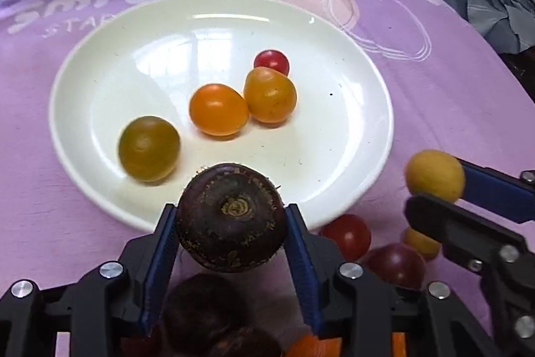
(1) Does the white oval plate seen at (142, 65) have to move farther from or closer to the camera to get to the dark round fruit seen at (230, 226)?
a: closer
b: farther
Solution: a: closer
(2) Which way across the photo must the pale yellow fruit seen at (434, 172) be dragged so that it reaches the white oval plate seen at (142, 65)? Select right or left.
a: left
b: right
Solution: a: left
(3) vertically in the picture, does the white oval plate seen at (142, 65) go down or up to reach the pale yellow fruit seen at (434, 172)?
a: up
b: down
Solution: b: down
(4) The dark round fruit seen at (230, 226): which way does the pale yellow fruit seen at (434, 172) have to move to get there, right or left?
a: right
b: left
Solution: b: left
